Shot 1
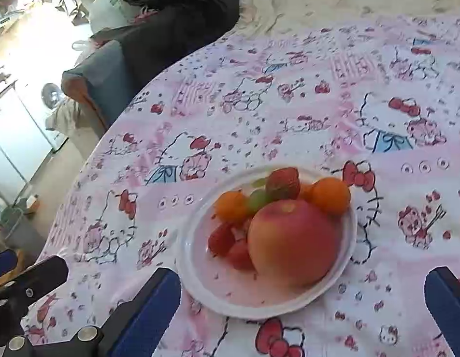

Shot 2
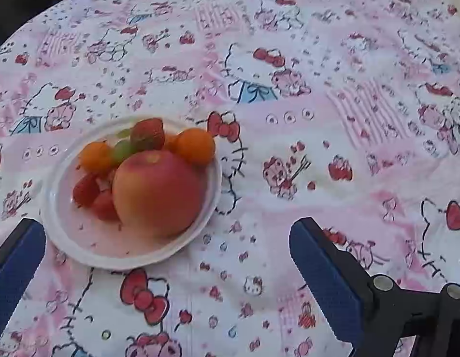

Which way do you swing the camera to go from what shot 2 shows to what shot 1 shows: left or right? left
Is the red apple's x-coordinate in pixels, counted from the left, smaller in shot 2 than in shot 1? yes
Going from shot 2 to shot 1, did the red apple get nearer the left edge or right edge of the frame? right edge
